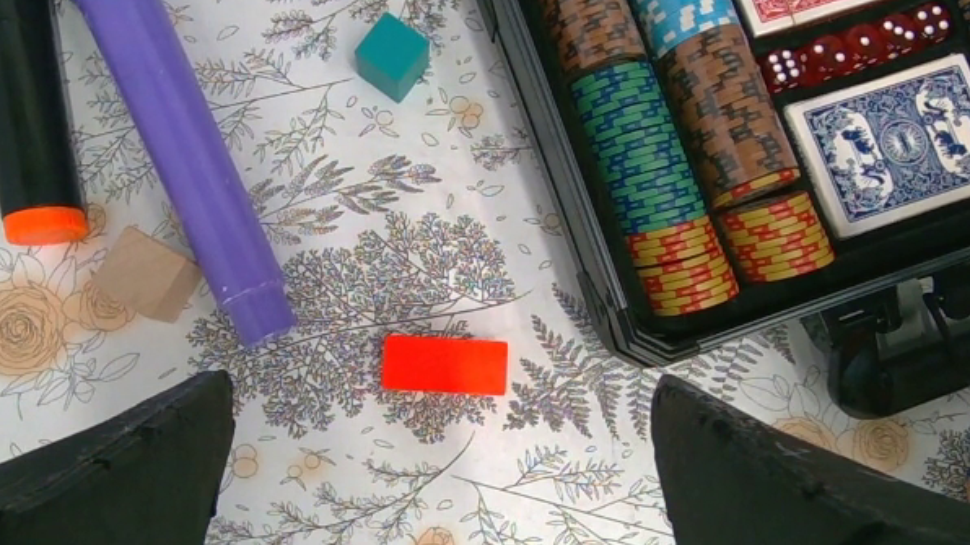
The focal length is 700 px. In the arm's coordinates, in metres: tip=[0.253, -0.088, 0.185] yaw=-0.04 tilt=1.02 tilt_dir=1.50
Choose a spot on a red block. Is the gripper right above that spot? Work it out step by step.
Red block: at (445, 365)
Spot straight below the gripper: (424, 395)
Offset right in the picture ≈ 0.008 m
Offset up in the picture ≈ 0.013 m
Picture right, in the arm's axes = (cos(yaw), sin(yaw)) = (cos(-0.04), sin(-0.04)) = (0.999, -0.040)
Picture up, in the arm's axes = (-sin(yaw), cos(yaw)) = (0.040, 0.999)
Move = offset right × picture right + offset up × picture up = 0.008 × (0.999, -0.040) + 0.013 × (0.040, 0.999) = (0.009, 0.013) m
Target = tip + move = (0.253, -0.088) + (0.009, 0.013) = (0.262, -0.075) m
Distance to move = √(0.009² + 0.013²) = 0.016 m
Lined up (within 0.02 m)? 0.016 < 0.02, so yes
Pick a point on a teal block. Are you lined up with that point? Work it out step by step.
Teal block: at (393, 51)
Spot straight below the gripper: (424, 395)
Offset right in the picture ≈ -0.015 m
Offset up in the picture ≈ 0.154 m
Picture right, in the arm's axes = (cos(yaw), sin(yaw)) = (cos(-0.04), sin(-0.04)) = (0.999, -0.040)
Picture up, in the arm's axes = (-sin(yaw), cos(yaw)) = (0.040, 0.999)
Move = offset right × picture right + offset up × picture up = -0.015 × (0.999, -0.040) + 0.154 × (0.040, 0.999) = (-0.009, 0.154) m
Target = tip + move = (0.253, -0.088) + (-0.009, 0.154) = (0.244, 0.066) m
Distance to move = √((-0.009)² + 0.154²) = 0.154 m
Lined up (within 0.02 m)? 0.154 ≥ 0.02, so no
